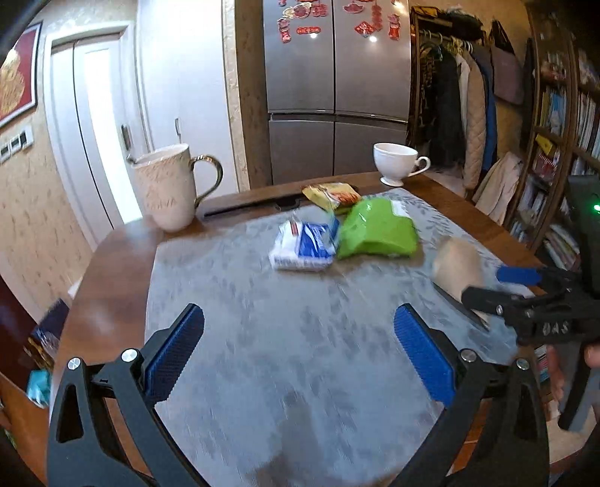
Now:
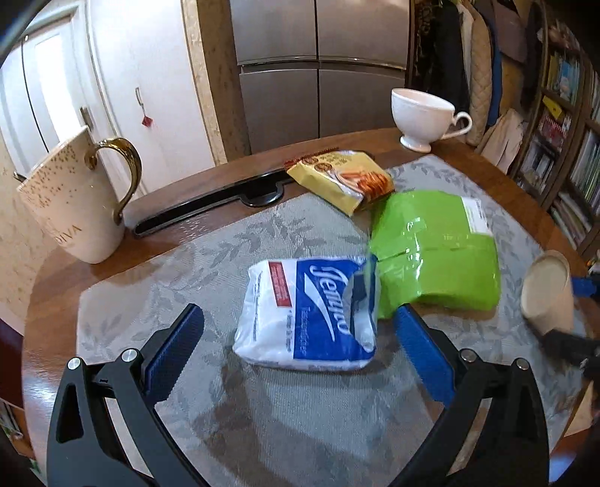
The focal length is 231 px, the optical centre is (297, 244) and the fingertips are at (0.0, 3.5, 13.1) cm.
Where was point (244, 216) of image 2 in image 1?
[274, 213]
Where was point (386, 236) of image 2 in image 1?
[349, 220]
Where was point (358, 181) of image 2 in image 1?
[339, 196]
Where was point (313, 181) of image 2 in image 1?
[315, 197]
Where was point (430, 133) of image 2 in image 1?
[399, 172]
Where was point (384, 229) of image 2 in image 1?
[349, 217]
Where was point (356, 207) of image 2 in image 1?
[335, 208]
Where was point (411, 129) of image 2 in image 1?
[386, 171]
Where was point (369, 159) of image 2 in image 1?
[349, 187]
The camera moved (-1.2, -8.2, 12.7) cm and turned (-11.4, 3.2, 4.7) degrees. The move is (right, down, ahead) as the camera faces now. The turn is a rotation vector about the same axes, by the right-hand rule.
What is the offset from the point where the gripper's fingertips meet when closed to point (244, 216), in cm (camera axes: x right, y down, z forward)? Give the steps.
Match in image 1: (274, 213)
Lens distortion: small
Corrected for the turn = (274, 213) rotated by (11.4, -3.2, -4.7) degrees = (255, 167)
Shift in y = 167 - 216 = -49 px
Pixels from centre = 167 - 244 = -77 px
Depth = (focal length · move down - pixels from centre · move ahead) / shift = (231 · (-8.2) - (-77) · 12.7) / (-49) = (-1894.2 - (-977.9)) / (-49) = -916.3 / (-49) = 18.7 cm
Right of the camera = (x - centre x) · depth / focal length = (244 - 297) · 18.7 / 231 = -4.3 cm
Down from the camera = (y - centre y) · depth / focal length = (216 - 244) · 18.7 / 231 = -2.3 cm
Offset = (right, down, depth) - fingertips = (-4.3, -2.3, 18.7) - (0.0, 3.5, 13.1) = (-4.3, -5.8, 5.6) cm
Would the fingertips close on that exact spot? no
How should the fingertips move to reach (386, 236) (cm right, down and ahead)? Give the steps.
Match in image 1: (349, 220)
Lens distortion: small
Corrected for the turn = (349, 220) rotated by (11.4, -3.2, -4.7) degrees = (333, 169)
Shift in y = 169 - 236 = -67 px
Pixels from centre = 169 - 244 = -75 px
Depth = (focal length · move down - pixels from centre · move ahead) / shift = (231 · (-8.2) - (-75) · 12.7) / (-67) = (-1894.2 - (-952.5)) / (-67) = -941.7 / (-67) = 14.1 cm
Right of the camera ≈ 5.7 cm
Down from the camera ≈ -0.5 cm
Offset = (right, down, depth) - fingertips = (5.7, -0.5, 14.1) - (0.0, 3.5, 13.1) = (5.7, -4.0, 1.0) cm
Would the fingertips close on that exact spot? no
